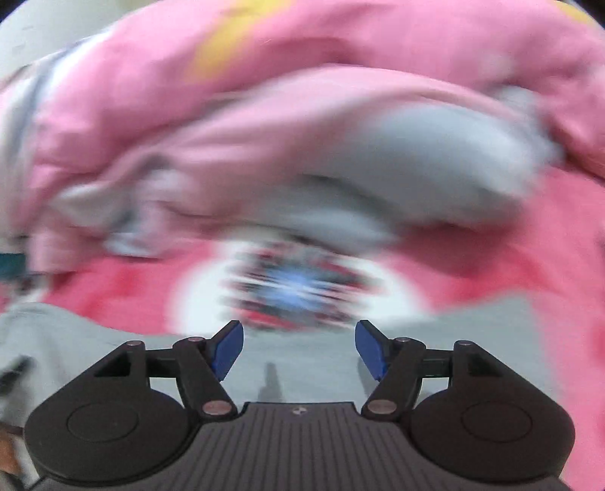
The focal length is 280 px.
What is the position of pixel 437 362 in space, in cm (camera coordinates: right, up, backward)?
(4.4, -3.7, -7.9)

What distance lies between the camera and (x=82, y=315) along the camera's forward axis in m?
0.319

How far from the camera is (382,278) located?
267mm

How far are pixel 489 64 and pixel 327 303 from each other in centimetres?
33.5

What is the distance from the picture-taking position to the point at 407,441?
45mm

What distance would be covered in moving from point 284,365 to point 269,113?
21.5 centimetres

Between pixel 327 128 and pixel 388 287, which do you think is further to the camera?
pixel 388 287

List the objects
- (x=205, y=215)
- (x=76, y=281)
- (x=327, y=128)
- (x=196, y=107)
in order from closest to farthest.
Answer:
(x=327, y=128) → (x=196, y=107) → (x=205, y=215) → (x=76, y=281)

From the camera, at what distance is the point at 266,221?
0.959 ft

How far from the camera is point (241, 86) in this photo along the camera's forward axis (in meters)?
0.244

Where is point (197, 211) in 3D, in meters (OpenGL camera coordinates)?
(-0.113, 0.041, -0.292)

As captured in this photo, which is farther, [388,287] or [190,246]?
[190,246]

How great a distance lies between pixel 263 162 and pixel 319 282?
127mm

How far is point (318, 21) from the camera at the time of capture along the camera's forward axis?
21.9 cm

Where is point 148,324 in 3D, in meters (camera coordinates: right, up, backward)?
(-0.181, -0.089, -0.293)

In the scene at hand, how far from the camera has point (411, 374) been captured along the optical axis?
0.229ft

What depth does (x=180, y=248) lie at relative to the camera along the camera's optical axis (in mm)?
345

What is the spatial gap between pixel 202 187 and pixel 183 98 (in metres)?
0.097

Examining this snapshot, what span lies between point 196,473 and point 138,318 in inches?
12.78

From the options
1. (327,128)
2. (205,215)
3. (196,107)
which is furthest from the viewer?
(205,215)

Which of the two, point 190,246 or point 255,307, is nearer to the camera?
point 255,307

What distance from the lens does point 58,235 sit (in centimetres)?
30.7

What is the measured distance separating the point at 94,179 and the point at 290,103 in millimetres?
257
